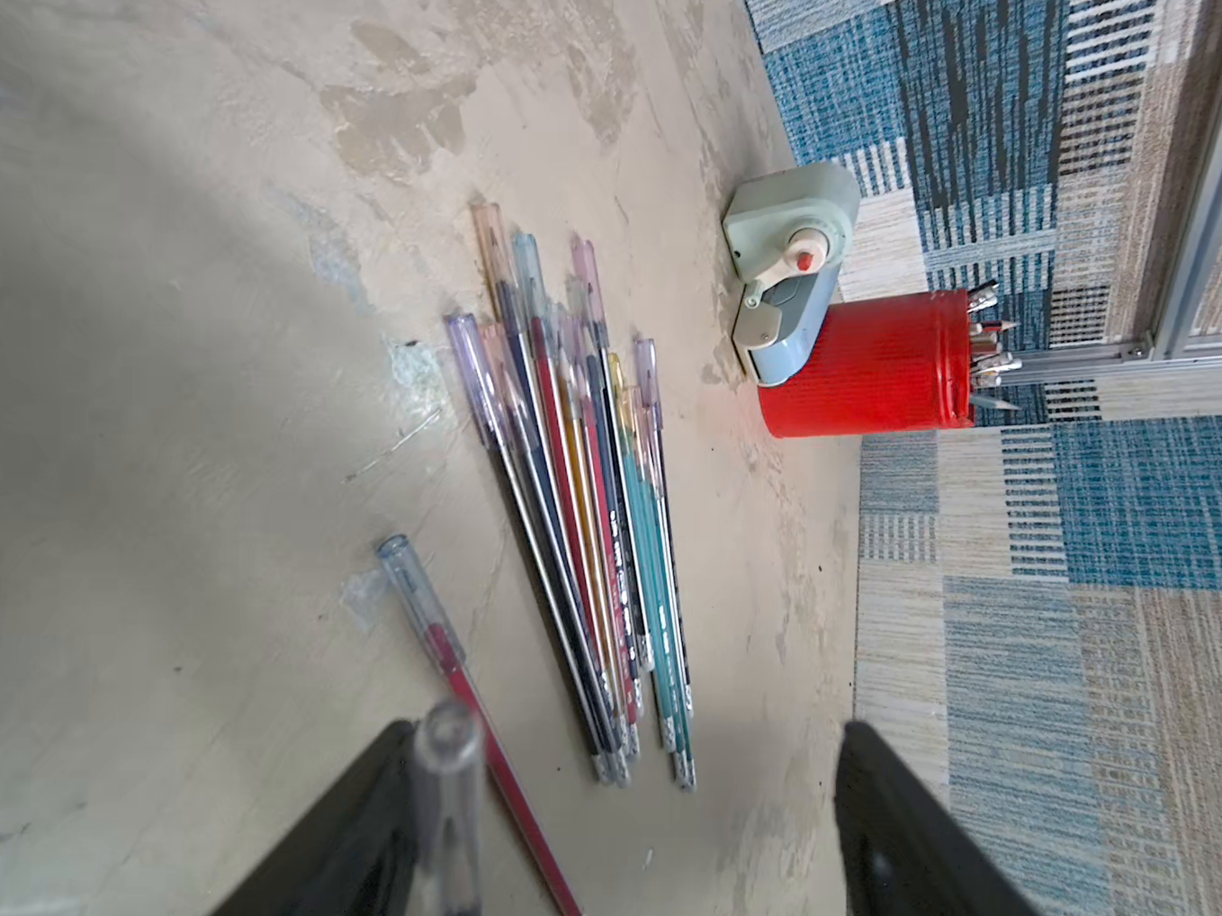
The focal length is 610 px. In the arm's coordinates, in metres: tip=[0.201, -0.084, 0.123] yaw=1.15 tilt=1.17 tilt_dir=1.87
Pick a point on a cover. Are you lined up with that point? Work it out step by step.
Cover: pixel (447, 785)
Where the gripper would land if lowered vertically: (255, 677)
Gap right in the picture ≈ -0.020 m (measured in the arm's xy plane; from this camera angle, the point appears right of the landing spot)
Gap up in the picture ≈ -0.001 m
Picture right, in the arm's axes = (cos(yaw), sin(yaw)) = (cos(1.15), sin(1.15)) = (0.408, 0.913)
Picture up, in the arm's axes = (-sin(yaw), cos(yaw)) = (-0.913, 0.408)
Move = gap right × picture right + gap up × picture up = -0.020 × (0.408, 0.913) + (-0.001) × (-0.913, 0.408) = (-0.007, -0.019) m
New position = tip + move = (0.201, -0.084) + (-0.007, -0.019) = (0.194, -0.103) m
Distance to move = √((-0.007)² + (-0.019)²) = 0.02025 m
Lined up (within 0.02 m)? 0.02025 ≥ 0.02, so no
